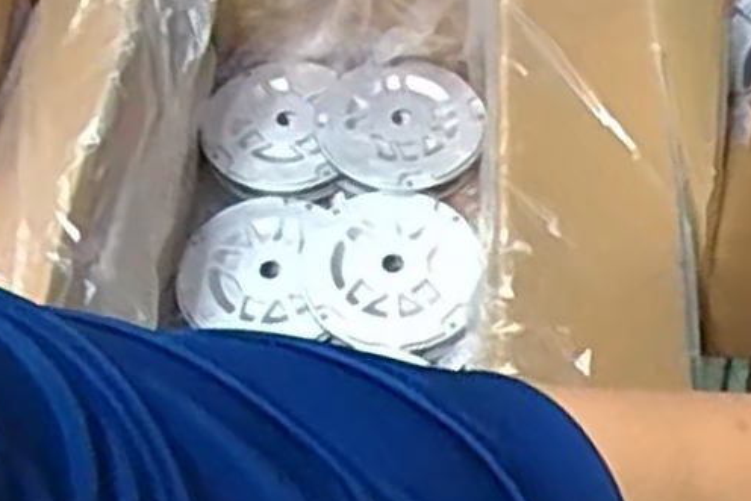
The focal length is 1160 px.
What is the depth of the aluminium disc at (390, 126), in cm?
95.4
